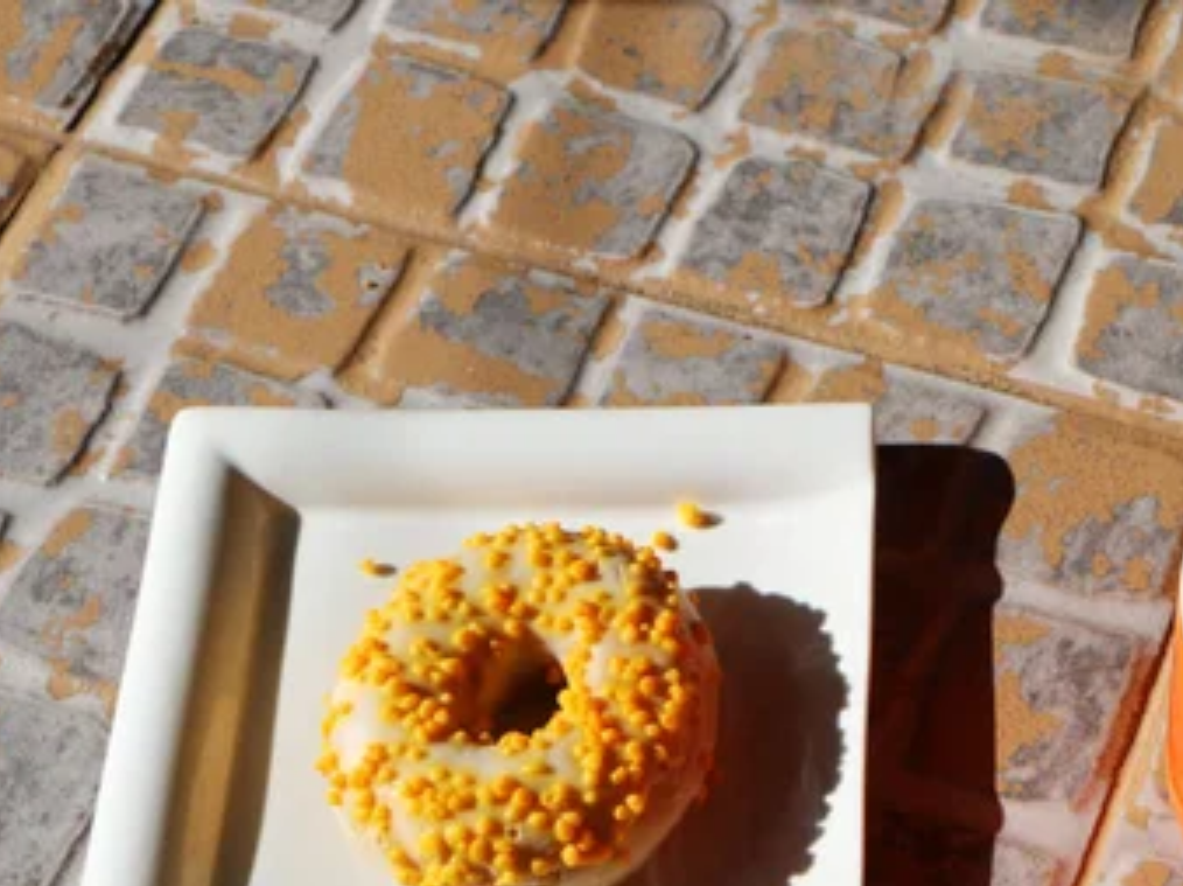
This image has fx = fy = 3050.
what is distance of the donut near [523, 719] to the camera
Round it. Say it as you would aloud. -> Sixty-four centimetres
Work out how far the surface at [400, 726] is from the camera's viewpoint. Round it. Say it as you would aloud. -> Sixty-one centimetres
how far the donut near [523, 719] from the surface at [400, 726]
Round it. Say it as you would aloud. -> Four centimetres
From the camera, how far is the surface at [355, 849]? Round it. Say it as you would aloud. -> Sixty-three centimetres
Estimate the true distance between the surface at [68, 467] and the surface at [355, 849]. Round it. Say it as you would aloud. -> Thirteen centimetres
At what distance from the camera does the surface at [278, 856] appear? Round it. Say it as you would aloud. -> Sixty-three centimetres
